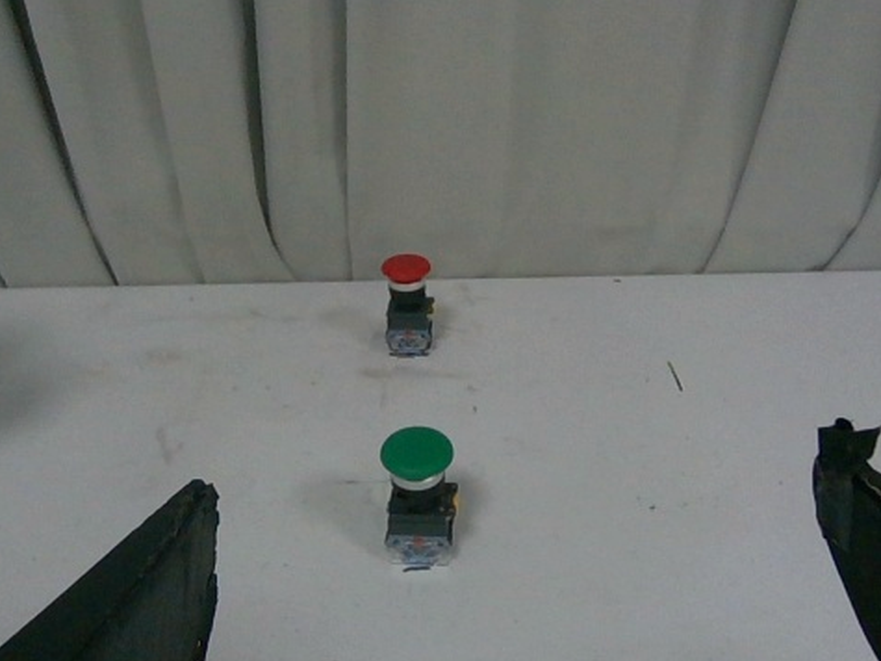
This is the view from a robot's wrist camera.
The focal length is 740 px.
distance gripper fingertips→the green button? Use millimeters. Reply in plain English. Distance from the fingertips to the green button: 292 mm.
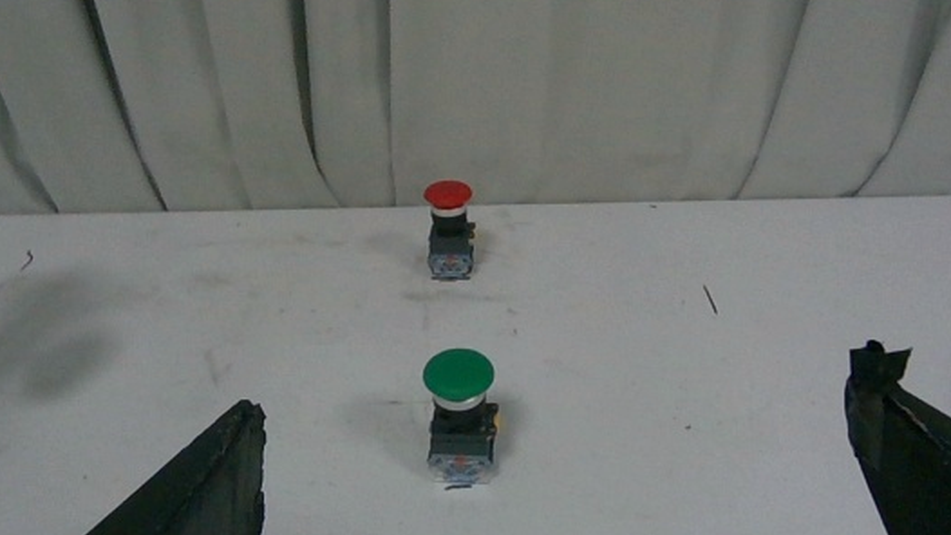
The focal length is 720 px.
distance gripper fingertips→the green button? Use millimeters. Reply in plain English. Distance from the fingertips to the green button: 292 mm.
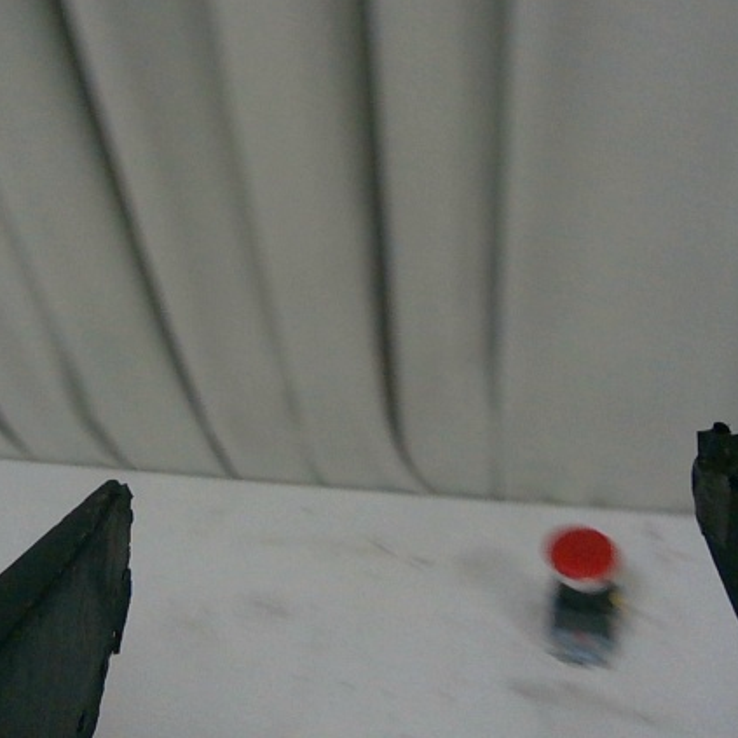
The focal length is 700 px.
distance gripper fingertips→the red-capped button? Use millimeters. Reply in plain English. Distance from the fingertips to the red-capped button: 316 mm.
